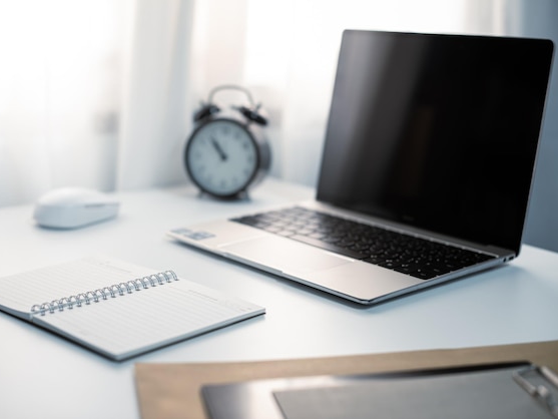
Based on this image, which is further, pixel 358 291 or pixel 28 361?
pixel 358 291

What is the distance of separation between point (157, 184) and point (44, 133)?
0.90ft

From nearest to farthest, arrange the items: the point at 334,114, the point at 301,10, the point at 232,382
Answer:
the point at 232,382 → the point at 334,114 → the point at 301,10

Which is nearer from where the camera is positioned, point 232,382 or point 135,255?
point 232,382

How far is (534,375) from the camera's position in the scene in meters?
0.73

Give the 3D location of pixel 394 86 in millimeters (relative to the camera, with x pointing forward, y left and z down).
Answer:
(1269, -188, -200)

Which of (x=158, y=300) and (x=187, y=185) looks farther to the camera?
(x=187, y=185)

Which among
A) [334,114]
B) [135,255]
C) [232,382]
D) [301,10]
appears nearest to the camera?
[232,382]

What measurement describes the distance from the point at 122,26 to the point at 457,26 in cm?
86

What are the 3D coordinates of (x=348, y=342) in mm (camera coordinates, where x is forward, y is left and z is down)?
(826, -74, 141)

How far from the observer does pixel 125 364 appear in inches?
29.6

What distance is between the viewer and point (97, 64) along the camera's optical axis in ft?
4.83

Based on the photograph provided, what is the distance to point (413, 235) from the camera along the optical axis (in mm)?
1183

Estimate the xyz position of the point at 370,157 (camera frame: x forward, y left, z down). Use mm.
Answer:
(1298, -152, -86)

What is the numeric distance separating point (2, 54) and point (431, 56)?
731 mm

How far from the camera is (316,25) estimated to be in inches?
68.5

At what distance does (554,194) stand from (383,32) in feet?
3.03

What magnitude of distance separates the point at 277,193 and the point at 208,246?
429 millimetres

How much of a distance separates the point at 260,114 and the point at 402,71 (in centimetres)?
30

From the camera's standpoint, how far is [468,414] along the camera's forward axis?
0.66 m

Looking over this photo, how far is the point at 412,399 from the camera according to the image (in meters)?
0.68

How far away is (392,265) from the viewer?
3.36 ft

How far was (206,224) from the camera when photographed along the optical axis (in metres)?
1.21
